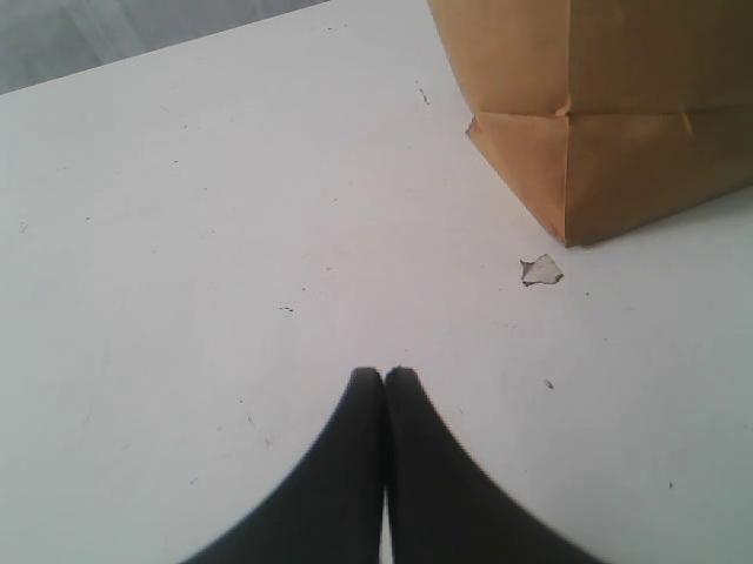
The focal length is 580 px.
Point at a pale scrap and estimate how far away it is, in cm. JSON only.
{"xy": [541, 270], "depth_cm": 30.2}
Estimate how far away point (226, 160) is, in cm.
45.6
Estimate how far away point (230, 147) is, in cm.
47.0
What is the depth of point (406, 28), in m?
0.55
